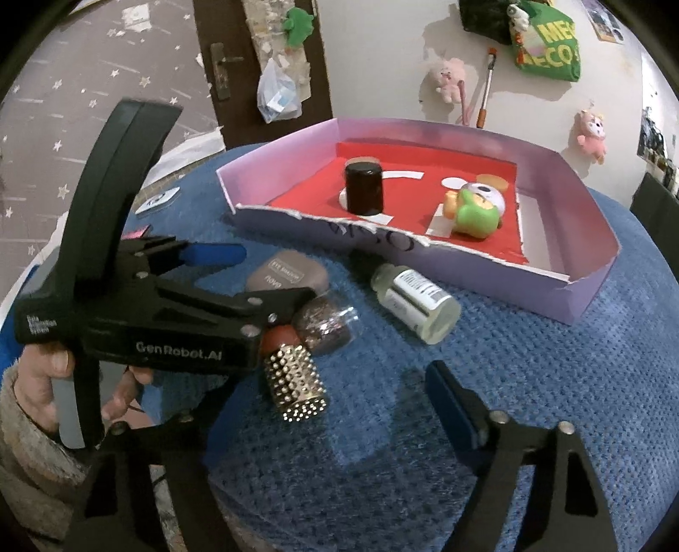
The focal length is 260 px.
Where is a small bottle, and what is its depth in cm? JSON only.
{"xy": [427, 309], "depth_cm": 12.5}
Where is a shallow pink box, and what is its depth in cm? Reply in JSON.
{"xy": [562, 252], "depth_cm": 17.0}
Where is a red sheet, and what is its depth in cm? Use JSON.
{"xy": [411, 202], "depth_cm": 24.6}
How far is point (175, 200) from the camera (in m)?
0.374
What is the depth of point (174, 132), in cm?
55.9
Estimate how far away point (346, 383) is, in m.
0.130
